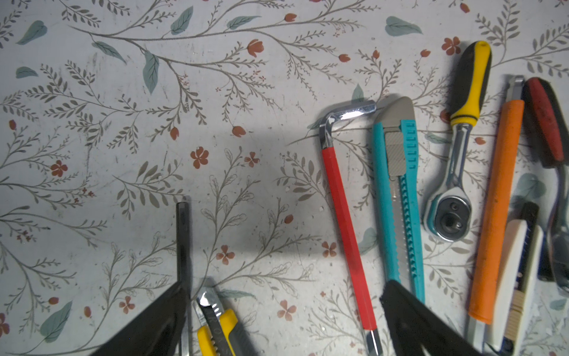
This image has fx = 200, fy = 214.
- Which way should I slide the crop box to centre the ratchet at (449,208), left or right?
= right
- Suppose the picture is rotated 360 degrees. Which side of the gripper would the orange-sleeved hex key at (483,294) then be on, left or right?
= right
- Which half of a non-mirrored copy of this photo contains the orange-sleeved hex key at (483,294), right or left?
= right
